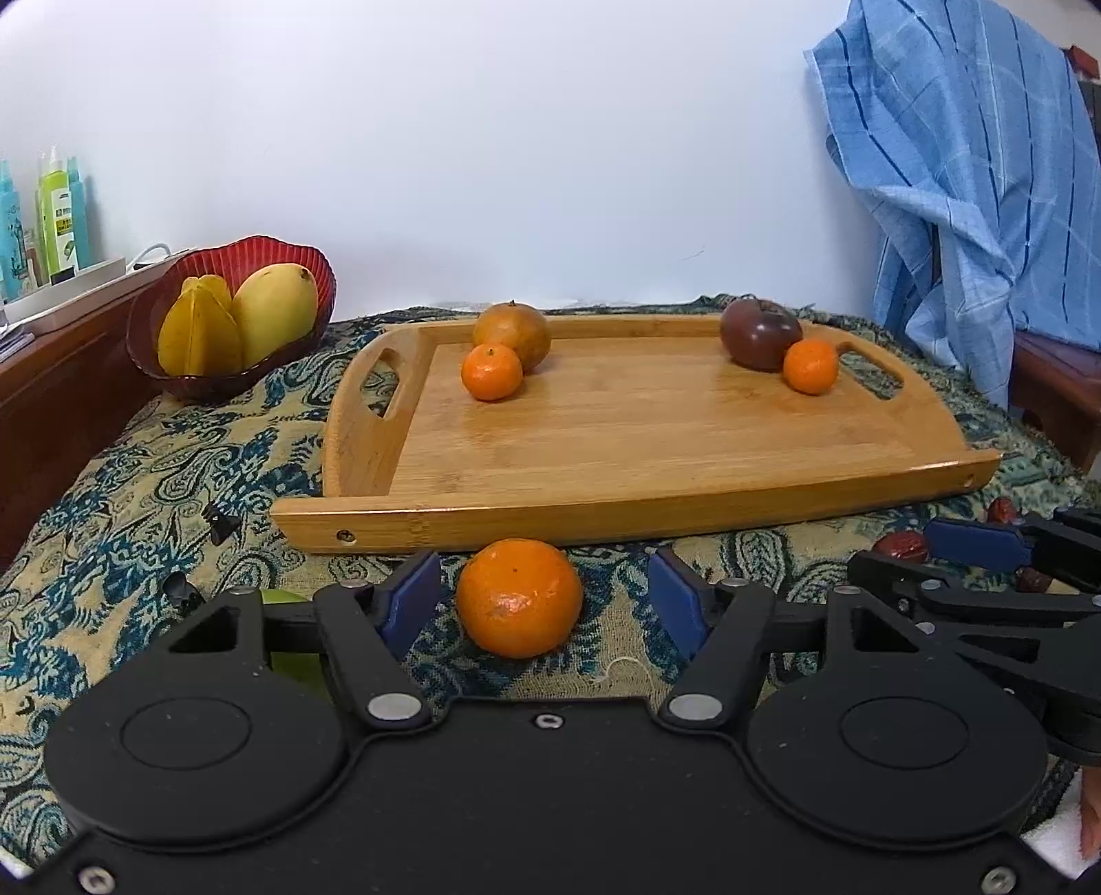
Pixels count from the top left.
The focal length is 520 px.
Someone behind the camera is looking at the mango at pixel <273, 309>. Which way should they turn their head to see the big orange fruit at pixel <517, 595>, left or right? Right.
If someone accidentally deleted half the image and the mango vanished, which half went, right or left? Left.
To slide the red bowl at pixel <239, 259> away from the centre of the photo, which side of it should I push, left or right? Right.
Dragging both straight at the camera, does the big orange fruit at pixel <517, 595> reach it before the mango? Yes.
